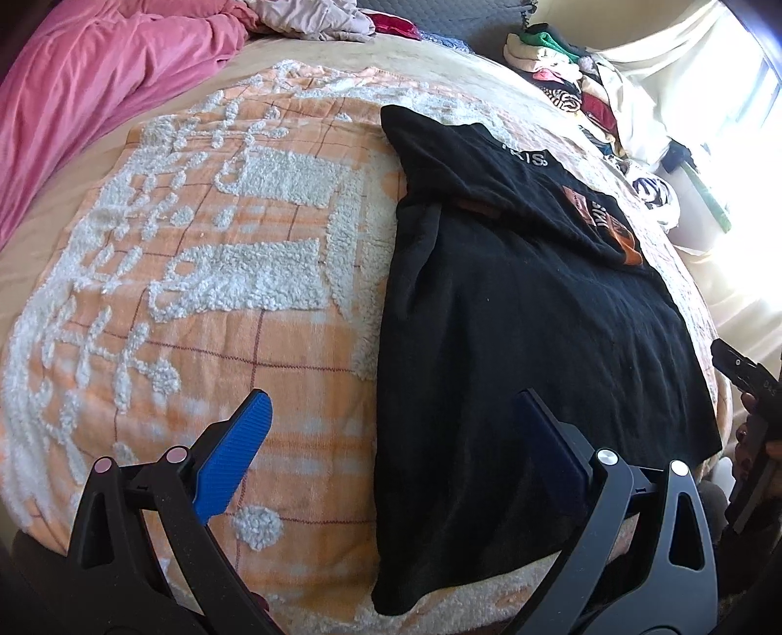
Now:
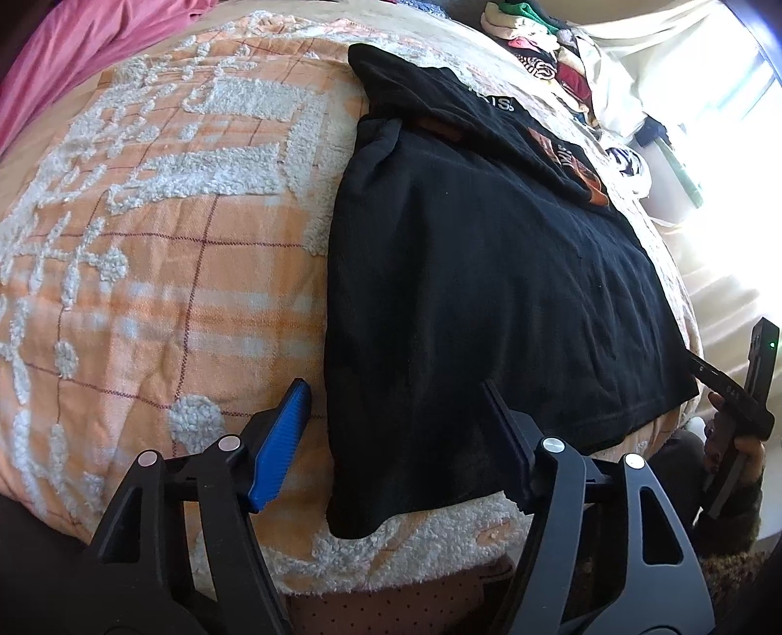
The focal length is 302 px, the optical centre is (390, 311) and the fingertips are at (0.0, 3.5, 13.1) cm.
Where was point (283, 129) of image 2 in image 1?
[321, 218]
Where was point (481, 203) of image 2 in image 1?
[520, 304]
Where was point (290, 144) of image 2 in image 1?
[329, 239]
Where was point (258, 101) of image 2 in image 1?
[293, 181]
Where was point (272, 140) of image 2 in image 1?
[311, 234]
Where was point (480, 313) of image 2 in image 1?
[516, 426]
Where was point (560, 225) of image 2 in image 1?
[596, 310]
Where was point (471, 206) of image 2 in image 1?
[511, 311]
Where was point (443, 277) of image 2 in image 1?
[483, 397]
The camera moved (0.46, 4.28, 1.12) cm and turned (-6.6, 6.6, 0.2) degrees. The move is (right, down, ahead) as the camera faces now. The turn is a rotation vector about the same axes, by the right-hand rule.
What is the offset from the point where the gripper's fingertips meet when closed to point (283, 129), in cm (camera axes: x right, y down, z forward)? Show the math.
Match in image 1: (321, 218)
Lens distortion: too large to triangulate
Depth by eye ≈ 18.1 cm
Right of the camera ≈ -7.8 cm
Down from the camera ≈ -13.3 cm
Offset = (right, down, depth) − fingertips = (-7.8, -13.3, 18.1) − (0.0, 3.5, 13.1) = (-7.8, -16.8, 5.0) cm
If I closed now, would that point be between the fingertips? no
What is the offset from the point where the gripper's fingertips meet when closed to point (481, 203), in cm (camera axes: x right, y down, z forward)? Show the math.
Match in image 1: (520, 304)
Lens distortion: too large to triangulate
Depth by eye ≈ 17.6 cm
Right of the camera ≈ 5.8 cm
Down from the camera ≈ -6.8 cm
Offset = (right, down, depth) − fingertips = (5.8, -6.8, 17.6) − (0.0, 3.5, 13.1) = (5.8, -10.3, 4.5) cm
If I closed now, would that point be between the fingertips? no
